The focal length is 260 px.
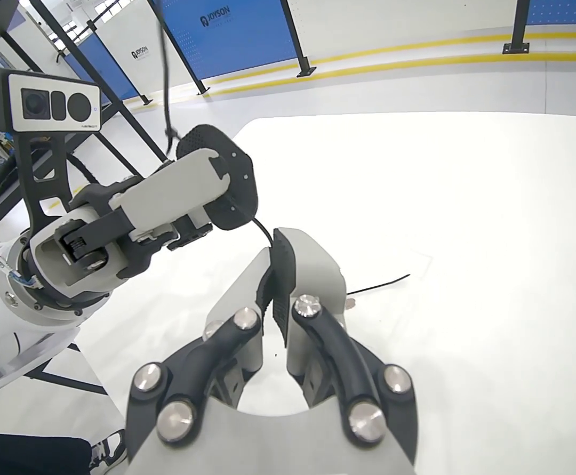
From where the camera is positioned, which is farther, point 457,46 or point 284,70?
point 284,70

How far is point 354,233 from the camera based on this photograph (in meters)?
0.33

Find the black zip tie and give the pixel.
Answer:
[263, 230]

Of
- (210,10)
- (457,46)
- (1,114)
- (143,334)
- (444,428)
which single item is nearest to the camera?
(1,114)

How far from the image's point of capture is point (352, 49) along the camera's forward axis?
204.8 cm

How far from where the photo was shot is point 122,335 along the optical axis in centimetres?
35.9

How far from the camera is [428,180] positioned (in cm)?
34.5

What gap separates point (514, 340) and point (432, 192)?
7.33 inches

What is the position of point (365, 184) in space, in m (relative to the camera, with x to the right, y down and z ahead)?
(0.109, -0.069, 0.379)

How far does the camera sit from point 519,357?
8.02 inches

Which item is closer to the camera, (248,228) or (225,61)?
(248,228)

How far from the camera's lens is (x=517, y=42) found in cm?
139.8

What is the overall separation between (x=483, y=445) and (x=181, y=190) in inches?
10.64

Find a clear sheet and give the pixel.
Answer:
[407, 264]

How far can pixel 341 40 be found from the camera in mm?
2035

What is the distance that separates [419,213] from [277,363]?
0.24 metres

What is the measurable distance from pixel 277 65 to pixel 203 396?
3.08m

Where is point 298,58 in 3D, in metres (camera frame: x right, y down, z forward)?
(0.080, -1.577, 2.266)

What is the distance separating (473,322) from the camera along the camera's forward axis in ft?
0.76
